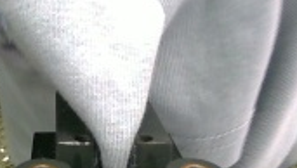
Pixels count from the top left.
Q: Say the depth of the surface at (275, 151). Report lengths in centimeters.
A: 13.4 centimeters.
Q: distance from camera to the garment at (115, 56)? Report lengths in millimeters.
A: 83 millimeters.
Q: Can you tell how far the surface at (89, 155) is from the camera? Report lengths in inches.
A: 3.2 inches.
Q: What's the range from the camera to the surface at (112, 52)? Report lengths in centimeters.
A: 8.3 centimeters.
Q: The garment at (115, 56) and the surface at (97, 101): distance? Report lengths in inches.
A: 0.4 inches.
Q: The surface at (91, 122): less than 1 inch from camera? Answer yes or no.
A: No.
